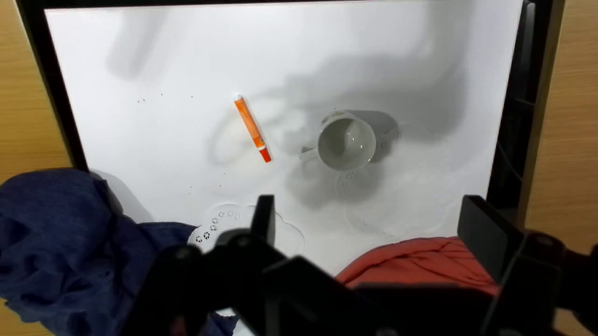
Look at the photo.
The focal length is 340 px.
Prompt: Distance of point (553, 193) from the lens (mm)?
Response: 713mm

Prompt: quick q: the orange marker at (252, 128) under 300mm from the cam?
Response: nope

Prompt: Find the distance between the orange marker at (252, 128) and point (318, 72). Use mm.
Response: 151mm

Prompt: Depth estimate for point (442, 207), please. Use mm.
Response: 708mm

